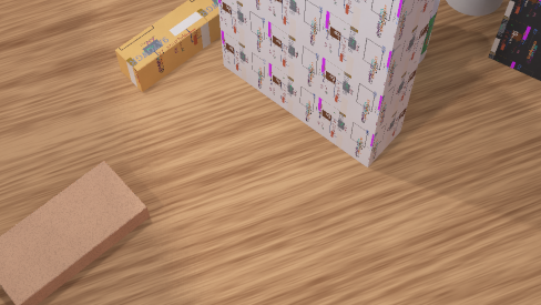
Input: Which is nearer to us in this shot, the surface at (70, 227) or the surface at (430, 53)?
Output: surface at (70, 227)
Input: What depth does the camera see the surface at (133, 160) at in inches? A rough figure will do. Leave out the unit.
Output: 32
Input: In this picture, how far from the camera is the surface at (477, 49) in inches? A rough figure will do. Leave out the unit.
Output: 35
